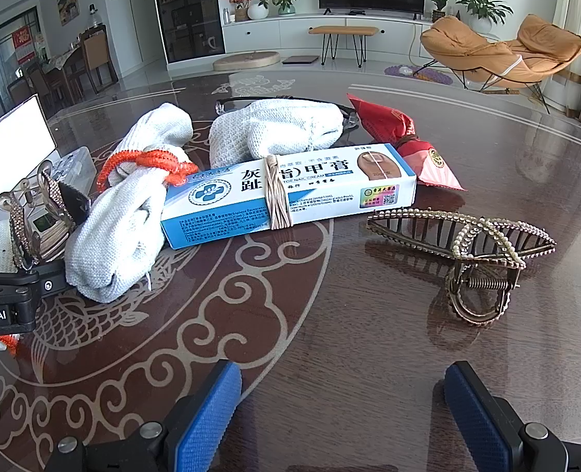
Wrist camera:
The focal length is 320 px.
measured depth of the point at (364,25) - 2.099 m
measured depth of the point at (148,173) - 0.167 m
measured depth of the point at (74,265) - 0.137 m
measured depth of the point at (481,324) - 0.114 m
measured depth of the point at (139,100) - 0.452 m
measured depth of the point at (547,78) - 1.528 m
